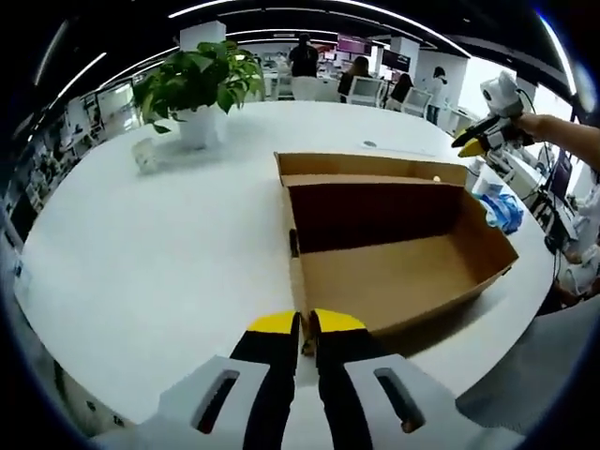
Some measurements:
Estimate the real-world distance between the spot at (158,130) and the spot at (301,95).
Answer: Best guess: 259.4 centimeters.
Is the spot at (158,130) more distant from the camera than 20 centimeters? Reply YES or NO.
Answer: YES
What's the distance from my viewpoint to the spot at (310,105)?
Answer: The depth is 83.0 centimeters.
